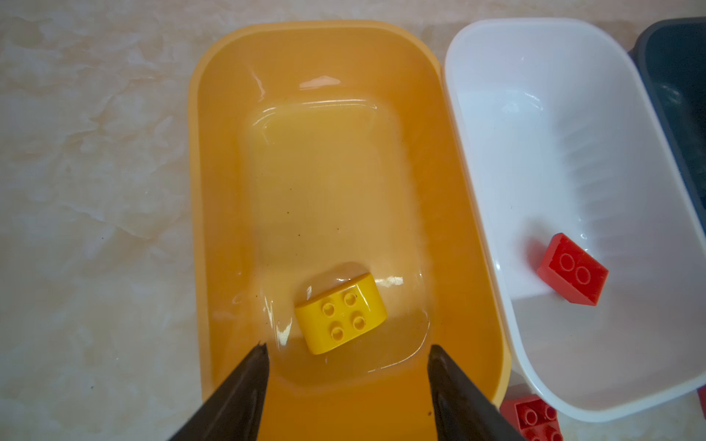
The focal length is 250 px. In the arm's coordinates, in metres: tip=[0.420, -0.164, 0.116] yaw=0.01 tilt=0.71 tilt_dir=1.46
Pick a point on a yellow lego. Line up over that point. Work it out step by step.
Yellow lego: at (337, 316)
Spot straight below the gripper: (333, 322)
Offset right in the image ≈ 0.002 m
Offset up in the image ≈ 0.004 m
Image right, in the arm's axes = (cos(yaw), sin(yaw)) = (cos(0.01), sin(0.01)) = (1.000, 0.010)
Image up, in the arm's axes = (-sin(yaw), cos(yaw)) = (-0.010, 1.000)
Move = offset right × image right + offset up × image up = 0.002 × (1.000, 0.010) + 0.004 × (-0.010, 1.000) = (0.002, 0.004) m
Goal = tip + move = (0.420, -0.164) + (0.002, 0.004) = (0.422, -0.160) m
Length of the move = √(0.002² + 0.004²) = 0.004 m
Already lined up (within 0.02 m)? 0.004 < 0.02, so yes
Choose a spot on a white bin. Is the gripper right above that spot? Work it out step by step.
White bin: at (572, 167)
Spot straight below the gripper: (333, 322)
Offset right in the image ≈ 0.225 m
Offset up in the image ≈ 0.122 m
Image right, in the arm's axes = (cos(yaw), sin(yaw)) = (cos(0.01), sin(0.01)) = (1.000, 0.010)
Image up, in the arm's axes = (-sin(yaw), cos(yaw)) = (-0.010, 1.000)
Move = offset right × image right + offset up × image up = 0.225 × (1.000, 0.010) + 0.122 × (-0.010, 1.000) = (0.224, 0.124) m
Goal = tip + move = (0.420, -0.164) + (0.224, 0.124) = (0.644, -0.040) m
Length of the move = √(0.224² + 0.124²) = 0.256 m
Lined up (within 0.02 m)? 0.256 ≥ 0.02, so no
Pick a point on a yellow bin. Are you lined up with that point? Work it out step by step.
Yellow bin: at (332, 193)
Spot straight below the gripper: (333, 322)
Offset right in the image ≈ -0.002 m
Offset up in the image ≈ 0.092 m
Image right, in the arm's axes = (cos(yaw), sin(yaw)) = (cos(0.01), sin(0.01)) = (1.000, 0.010)
Image up, in the arm's axes = (-sin(yaw), cos(yaw)) = (-0.010, 1.000)
Move = offset right × image right + offset up × image up = -0.002 × (1.000, 0.010) + 0.092 × (-0.010, 1.000) = (-0.003, 0.092) m
Goal = tip + move = (0.420, -0.164) + (-0.003, 0.092) = (0.417, -0.072) m
Length of the move = √((-0.003)² + 0.092²) = 0.092 m
Lined up (within 0.02 m)? 0.092 ≥ 0.02, so no
